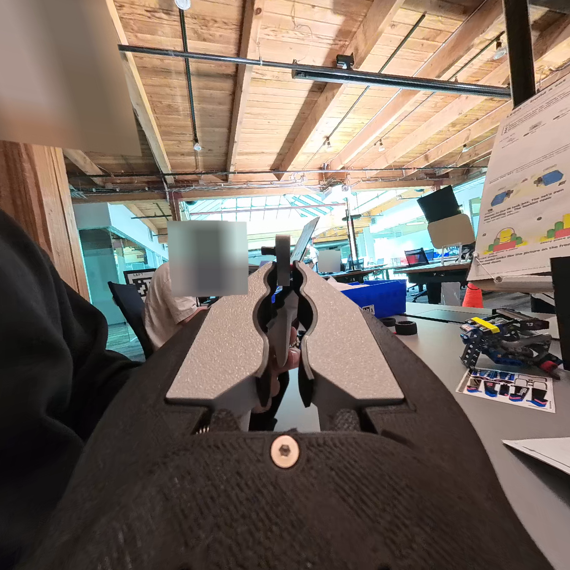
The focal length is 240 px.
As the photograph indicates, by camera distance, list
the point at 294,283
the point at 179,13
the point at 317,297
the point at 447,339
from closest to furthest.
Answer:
1. the point at 317,297
2. the point at 294,283
3. the point at 447,339
4. the point at 179,13

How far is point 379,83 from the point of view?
286.9 centimetres

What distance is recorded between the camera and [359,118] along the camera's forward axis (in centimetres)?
424.6

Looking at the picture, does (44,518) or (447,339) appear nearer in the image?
(44,518)

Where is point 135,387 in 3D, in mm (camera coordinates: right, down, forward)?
(-41, 28, 66)

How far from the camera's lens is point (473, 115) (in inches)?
184.88

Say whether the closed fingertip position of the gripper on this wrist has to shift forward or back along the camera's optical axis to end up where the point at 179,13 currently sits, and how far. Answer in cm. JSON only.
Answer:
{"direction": "forward", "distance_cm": 204.4}

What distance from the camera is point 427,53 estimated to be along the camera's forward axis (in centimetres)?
309.2

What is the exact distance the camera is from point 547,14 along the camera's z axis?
2.875 meters

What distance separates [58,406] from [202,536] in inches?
10.76

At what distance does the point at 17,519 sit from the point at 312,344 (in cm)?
21.0

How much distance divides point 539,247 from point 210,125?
4484 mm

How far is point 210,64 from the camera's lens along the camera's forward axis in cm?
277.6

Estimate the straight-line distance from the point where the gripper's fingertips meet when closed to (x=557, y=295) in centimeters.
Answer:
35.2

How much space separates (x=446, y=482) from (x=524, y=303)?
468.7cm

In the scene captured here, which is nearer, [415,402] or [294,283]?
[415,402]

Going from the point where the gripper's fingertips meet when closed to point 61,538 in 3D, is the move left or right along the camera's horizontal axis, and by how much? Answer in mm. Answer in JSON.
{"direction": "left", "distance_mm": 39}

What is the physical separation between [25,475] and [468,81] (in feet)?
18.729

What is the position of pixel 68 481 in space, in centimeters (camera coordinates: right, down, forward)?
(-15.7, 14.2, 17.3)

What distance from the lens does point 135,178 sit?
4738mm

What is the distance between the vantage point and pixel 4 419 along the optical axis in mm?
158

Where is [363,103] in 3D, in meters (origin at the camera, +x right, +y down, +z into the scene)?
(1.266, -2.928, 3.857)

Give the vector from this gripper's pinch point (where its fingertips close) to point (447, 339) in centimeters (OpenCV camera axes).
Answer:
(31.3, 11.8, 30.7)

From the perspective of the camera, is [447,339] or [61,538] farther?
[447,339]

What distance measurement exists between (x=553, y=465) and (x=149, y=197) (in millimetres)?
5884

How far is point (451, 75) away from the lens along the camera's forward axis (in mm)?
3471

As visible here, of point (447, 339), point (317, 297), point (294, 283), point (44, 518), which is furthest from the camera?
point (447, 339)
